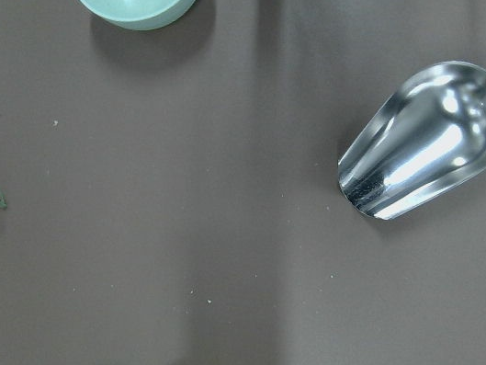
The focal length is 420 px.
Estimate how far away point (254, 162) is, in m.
0.410
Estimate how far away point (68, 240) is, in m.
0.435
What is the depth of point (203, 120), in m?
0.421
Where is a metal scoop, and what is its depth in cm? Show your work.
Location: (443, 128)
Opposite edges: (416, 73), (473, 175)
Size in pixels = sqrt((473 - 416)**2 + (175 - 73)**2) = 117 px
Physical size ~ 9.8 cm
Depth = focal length * physical size / size in pixels = 420 * 9.8 / 117 = 35.2 cm
